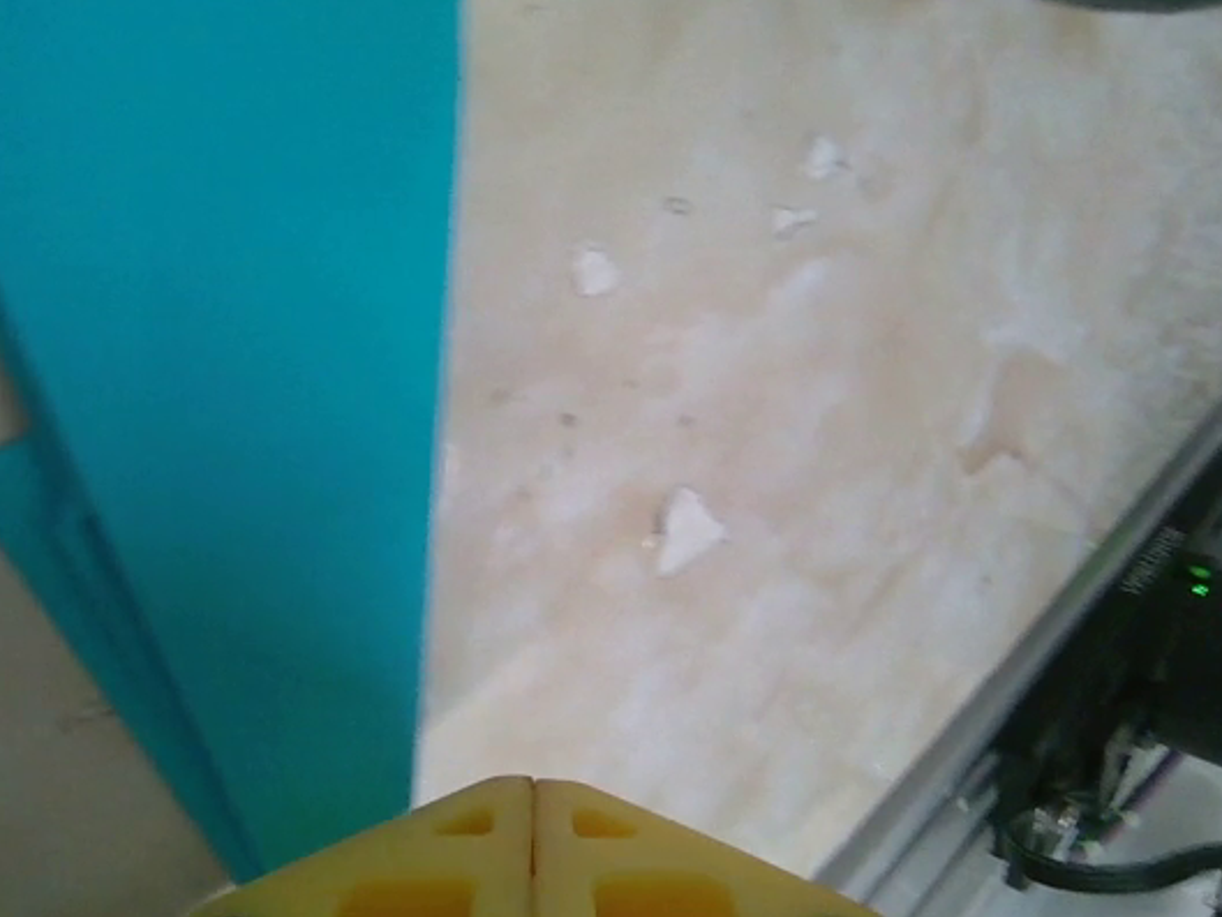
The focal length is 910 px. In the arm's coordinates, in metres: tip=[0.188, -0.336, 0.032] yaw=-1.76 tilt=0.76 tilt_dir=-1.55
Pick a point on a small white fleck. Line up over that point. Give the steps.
Small white fleck: at (691, 532)
Where the gripper would land: (428, 753)
Offset right in the picture ≈ 0.048 m
Offset up in the picture ≈ 0.016 m
Picture right, in the arm's axes = (cos(yaw), sin(yaw)) = (cos(-1.76), sin(-1.76)) = (-0.188, -0.982)
Picture up, in the arm's axes = (-sin(yaw), cos(yaw)) = (0.982, -0.188)
Move = offset right × picture right + offset up × picture up = 0.048 × (-0.188, -0.982) + 0.016 × (0.982, -0.188) = (0.007, -0.050) m
New position = tip + move = (0.188, -0.336) + (0.007, -0.050) = (0.195, -0.386) m
Length of the move = √(0.007² + (-0.050)²) = 0.050 m
Lined up before moving (within 0.02 m)? 0.050 ≥ 0.02, so no
